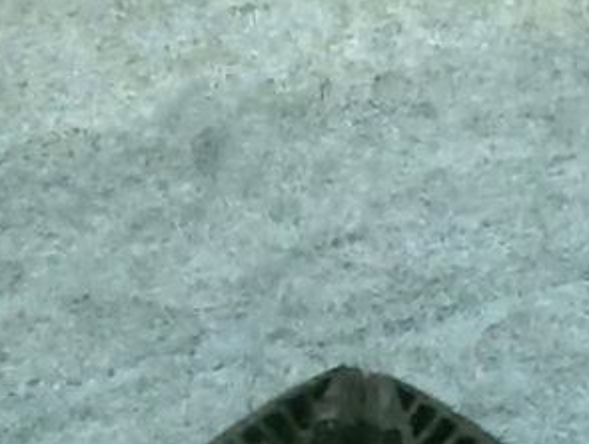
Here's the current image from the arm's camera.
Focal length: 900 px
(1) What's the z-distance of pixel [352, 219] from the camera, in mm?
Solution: 194 mm
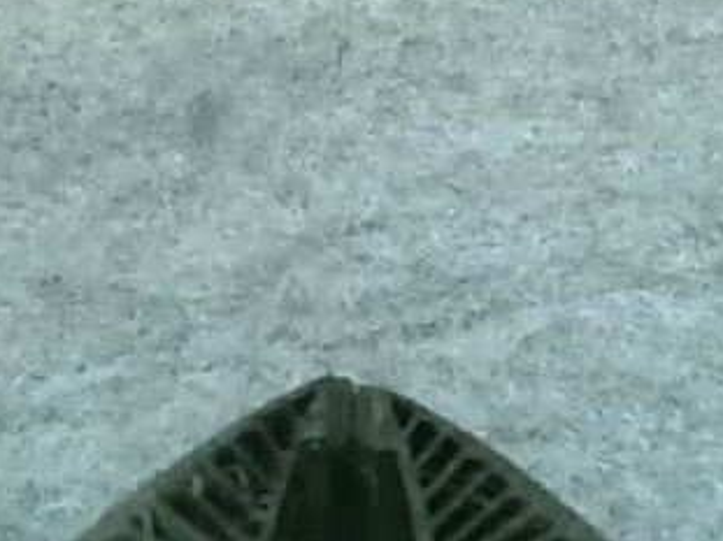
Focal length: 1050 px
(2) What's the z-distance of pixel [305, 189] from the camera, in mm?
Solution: 196 mm
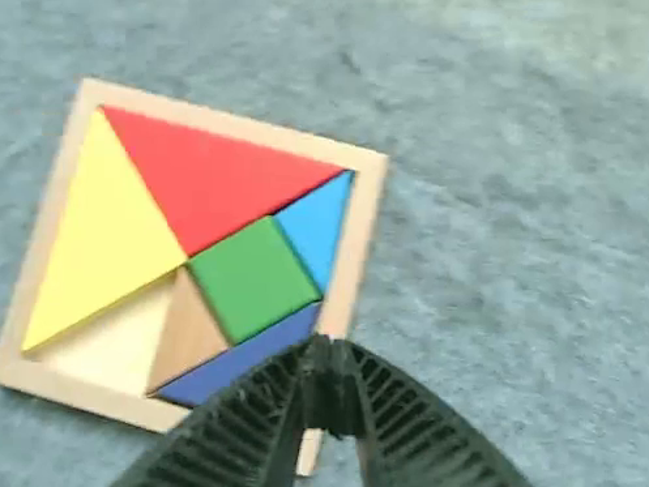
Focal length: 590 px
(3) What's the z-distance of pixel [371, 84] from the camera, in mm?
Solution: 230 mm
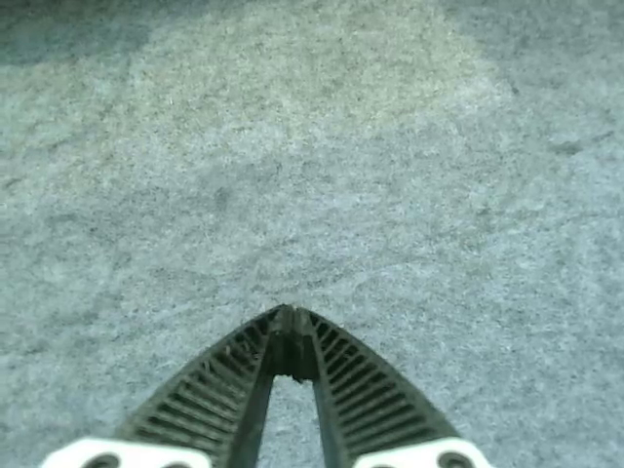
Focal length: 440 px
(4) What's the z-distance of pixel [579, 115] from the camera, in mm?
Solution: 213 mm
